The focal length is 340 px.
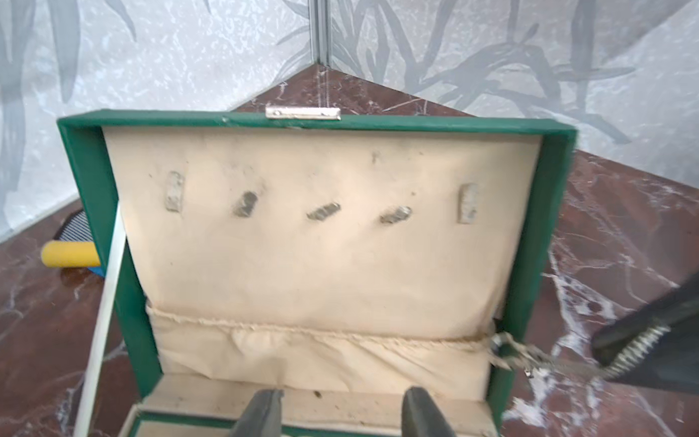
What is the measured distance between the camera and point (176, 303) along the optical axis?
21.0 cm

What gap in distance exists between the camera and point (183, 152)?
17.3 cm

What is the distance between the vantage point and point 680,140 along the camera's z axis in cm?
49.3

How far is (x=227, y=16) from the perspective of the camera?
0.539 metres

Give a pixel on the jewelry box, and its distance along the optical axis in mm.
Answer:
(84, 165), 162 mm

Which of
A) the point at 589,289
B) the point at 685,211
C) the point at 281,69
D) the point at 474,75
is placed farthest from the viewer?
the point at 281,69

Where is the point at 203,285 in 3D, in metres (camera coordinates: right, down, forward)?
(-0.089, 0.038, 0.204)

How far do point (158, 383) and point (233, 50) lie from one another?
51.6cm

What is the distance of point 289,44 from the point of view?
0.673 m

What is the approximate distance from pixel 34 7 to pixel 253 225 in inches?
15.52

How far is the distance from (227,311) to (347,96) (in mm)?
474

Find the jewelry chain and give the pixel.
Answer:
(520, 355)

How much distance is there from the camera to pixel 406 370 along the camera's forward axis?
212mm

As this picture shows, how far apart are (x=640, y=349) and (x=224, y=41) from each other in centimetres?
61.8

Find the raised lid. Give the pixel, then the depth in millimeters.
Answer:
[319,248], 190 millimeters

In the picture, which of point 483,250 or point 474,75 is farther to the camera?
point 474,75

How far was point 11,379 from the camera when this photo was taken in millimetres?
272

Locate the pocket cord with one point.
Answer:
(319, 330)

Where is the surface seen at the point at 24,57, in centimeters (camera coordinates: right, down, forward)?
(-35.8, -16.7, 35.9)

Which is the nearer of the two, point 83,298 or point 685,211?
point 83,298

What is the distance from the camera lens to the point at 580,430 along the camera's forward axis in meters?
0.261
